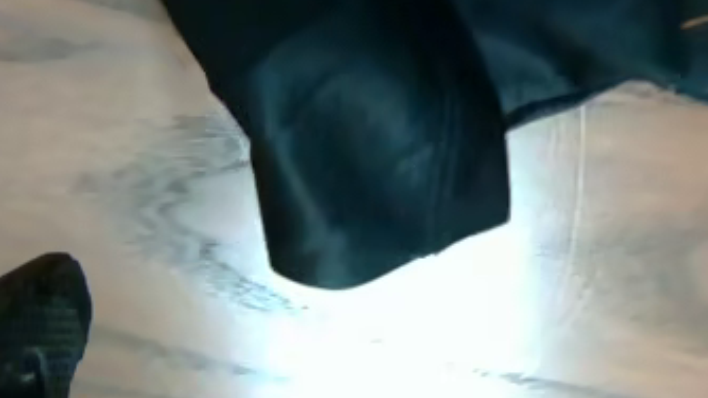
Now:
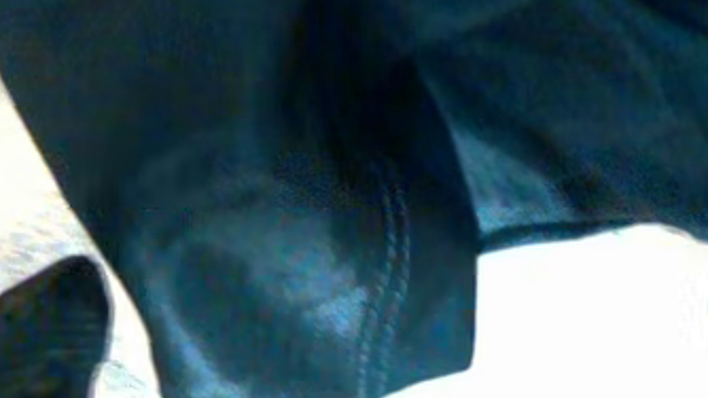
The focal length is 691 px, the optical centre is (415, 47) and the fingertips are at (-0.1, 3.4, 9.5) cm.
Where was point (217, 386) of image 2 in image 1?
[324, 238]
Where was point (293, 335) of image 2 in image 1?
[381, 190]
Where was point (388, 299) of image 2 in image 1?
[448, 155]
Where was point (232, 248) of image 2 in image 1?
[336, 114]
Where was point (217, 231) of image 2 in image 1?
[324, 100]
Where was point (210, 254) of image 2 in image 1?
[319, 121]
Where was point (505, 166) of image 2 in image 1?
[517, 57]
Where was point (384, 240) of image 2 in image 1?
[442, 106]
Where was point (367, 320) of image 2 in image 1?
[433, 174]
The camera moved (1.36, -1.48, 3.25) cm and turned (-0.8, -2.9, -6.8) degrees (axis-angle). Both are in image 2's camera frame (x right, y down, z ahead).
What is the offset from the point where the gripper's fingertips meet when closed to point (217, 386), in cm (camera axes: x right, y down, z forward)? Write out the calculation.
Match in image 1: (324, 238)
Lens distortion: small
Corrected for the turn = (324, 238) rotated by (0.8, 2.9, 6.8) degrees = (338, 217)
Shift in y = 217 − 386 = -169 px
Pixels from centre = 217 − 47 = 170 px
Depth = (focal length × move down − pixels from centre × move ahead) ÷ shift = (691 × (-1.48) − 170 × 3.25) ÷ (-169) = (-1022.68 − 552.5) ÷ (-169) = -1575.18 ÷ (-169) = 9.3 cm
Right of the camera = (x − centre x) × depth ÷ focal length = (217 − 415) × 9.3 ÷ 691 = -2.7 cm
Down from the camera = (y − centre y) × depth ÷ focal length = (386 − 47) × 9.3 ÷ 691 = 4.6 cm
From the fingertips = (right, down, depth) − fingertips = (-2.7, 4.6, 9.3) − (-0.1, 3.4, 9.5) = (-2.6, 1.2, -0.2) cm
Between the fingers? maybe
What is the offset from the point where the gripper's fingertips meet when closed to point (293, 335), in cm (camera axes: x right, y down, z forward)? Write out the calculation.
Match in image 1: (381, 190)
Lens distortion: small
Corrected for the turn = (381, 190) rotated by (0.8, 2.9, 6.8) degrees = (400, 177)
Shift in y = 177 − 335 = -158 px
Pixels from centre = 177 − 47 = 130 px
Depth = (focal length × move down − pixels from centre × move ahead) ÷ shift = (691 × (-1.48) − 130 × 3.25) ÷ (-158) = (-1022.68 − 422.5) ÷ (-158) = -1445.18 ÷ (-158) = 9.1 cm
Right of the camera = (x − centre x) × depth ÷ focal length = (293 − 415) × 9.1 ÷ 691 = -1.6 cm
Down from the camera = (y − centre y) × depth ÷ focal length = (335 − 47) × 9.1 ÷ 691 = 3.8 cm
From the fingertips = (right, down, depth) − fingertips = (-1.6, 3.8, 9.1) − (-0.1, 3.4, 9.5) = (-1.5, 0.4, -0.4) cm
Between the fingers? yes
